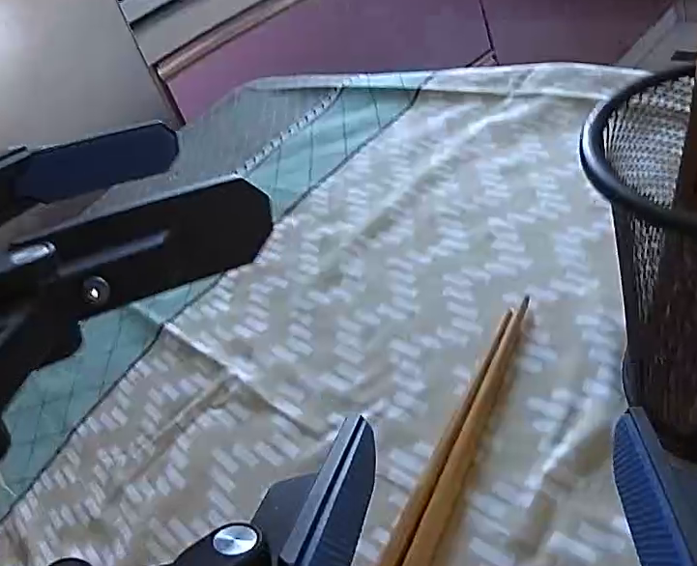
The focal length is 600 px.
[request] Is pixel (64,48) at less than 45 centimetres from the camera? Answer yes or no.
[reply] No.
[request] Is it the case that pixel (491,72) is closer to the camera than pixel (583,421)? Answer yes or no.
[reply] No.
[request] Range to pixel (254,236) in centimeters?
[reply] Approximately 12.1 centimetres.
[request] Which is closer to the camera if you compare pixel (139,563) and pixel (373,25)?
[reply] Pixel (139,563).
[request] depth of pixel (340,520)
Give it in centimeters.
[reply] Approximately 9.4 centimetres.
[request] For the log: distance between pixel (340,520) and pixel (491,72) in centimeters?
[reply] Approximately 36.9 centimetres.
